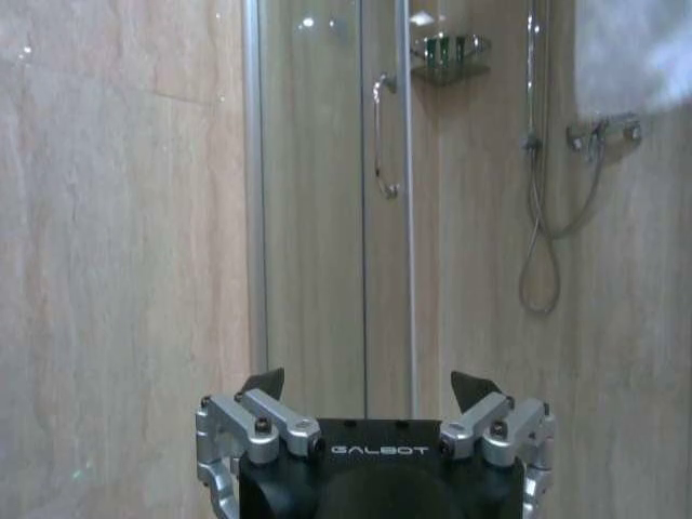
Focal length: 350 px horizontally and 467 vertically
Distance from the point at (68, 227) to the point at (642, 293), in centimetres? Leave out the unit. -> 143.5
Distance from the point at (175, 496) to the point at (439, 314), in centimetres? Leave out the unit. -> 104.5
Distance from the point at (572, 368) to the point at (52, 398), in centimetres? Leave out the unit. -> 136.8
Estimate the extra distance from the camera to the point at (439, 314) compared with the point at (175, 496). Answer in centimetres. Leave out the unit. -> 66.3
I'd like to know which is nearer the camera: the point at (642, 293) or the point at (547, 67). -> point at (642, 293)
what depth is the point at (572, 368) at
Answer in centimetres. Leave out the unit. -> 113.7
